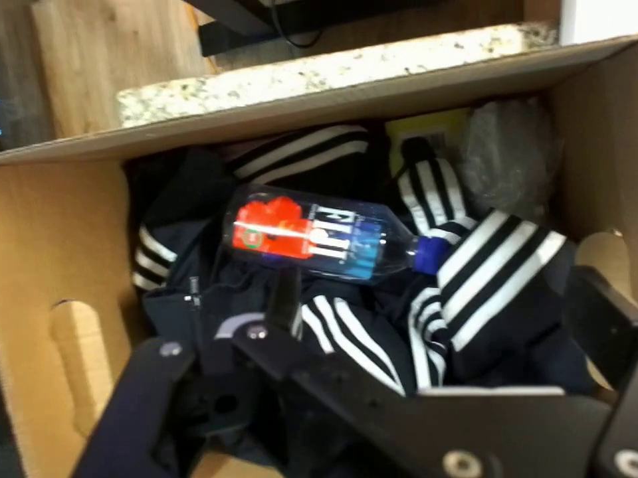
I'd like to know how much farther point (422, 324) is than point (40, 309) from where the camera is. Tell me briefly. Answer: The gap is 8.3 centimetres.
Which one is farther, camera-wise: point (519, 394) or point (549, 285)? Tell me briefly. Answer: Point (549, 285) is further.
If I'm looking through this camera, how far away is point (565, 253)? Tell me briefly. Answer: I'd say 31.5 centimetres.
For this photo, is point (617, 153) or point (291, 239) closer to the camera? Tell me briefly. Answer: It looks like point (617, 153) is nearer.
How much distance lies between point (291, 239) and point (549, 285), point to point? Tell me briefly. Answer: About 18.8 centimetres.
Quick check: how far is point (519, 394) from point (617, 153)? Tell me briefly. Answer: 23.0 centimetres or so.
